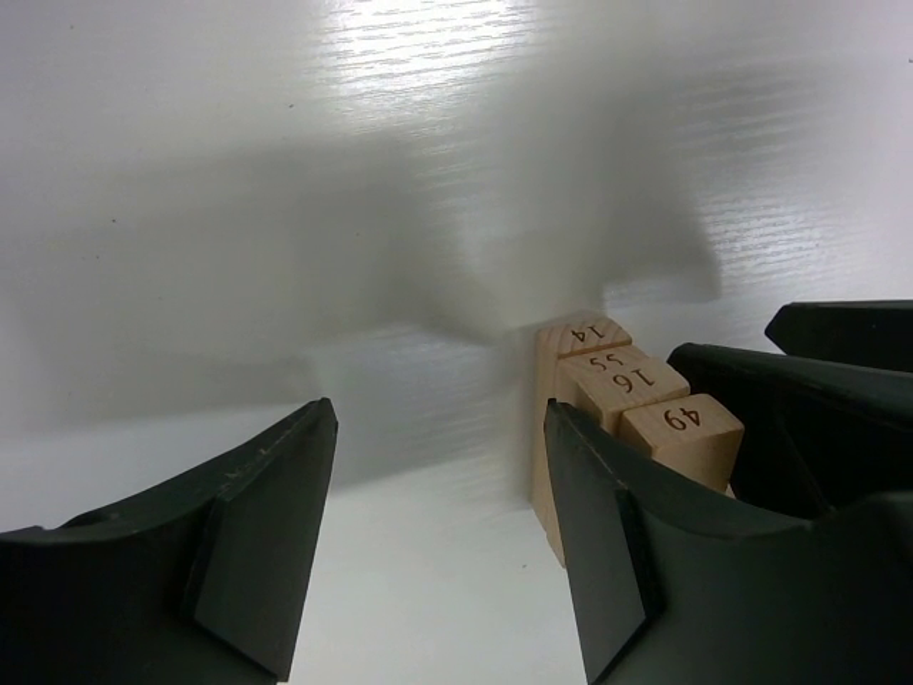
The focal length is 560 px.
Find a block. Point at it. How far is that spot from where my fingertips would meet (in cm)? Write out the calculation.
Where the fingertips would meet: at (436, 413), depth ≈ 14.9 cm
Block: at (689, 434), depth ≈ 12.5 cm
Ahead = object depth - fingertip depth = 12.5 - 14.9 = -2.4 cm
Right of the fingertips ≈ 5.8 cm
Down from the fingertips ≈ 0.2 cm
Distance = √(ahead² + right² + down²) = √((-2.4)² + 5.8² + 0.2²) = 6.3 cm
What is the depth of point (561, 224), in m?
0.152
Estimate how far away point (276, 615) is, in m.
0.101
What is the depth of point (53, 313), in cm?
12.4
